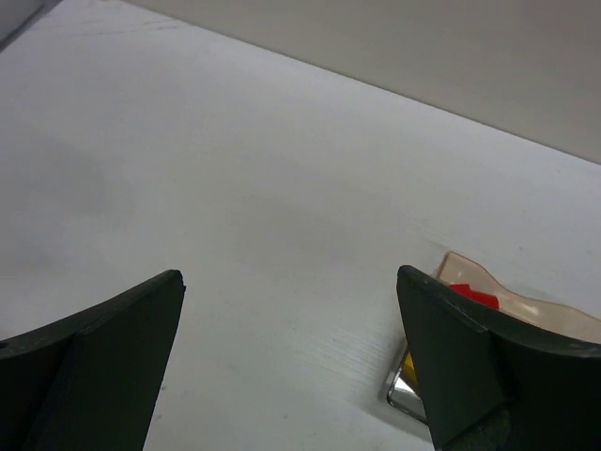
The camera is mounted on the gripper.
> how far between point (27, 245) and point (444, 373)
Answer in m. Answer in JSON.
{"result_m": 0.512}
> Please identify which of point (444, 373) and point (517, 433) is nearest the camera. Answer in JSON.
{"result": "point (517, 433)"}
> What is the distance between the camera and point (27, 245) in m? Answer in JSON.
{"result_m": 0.448}
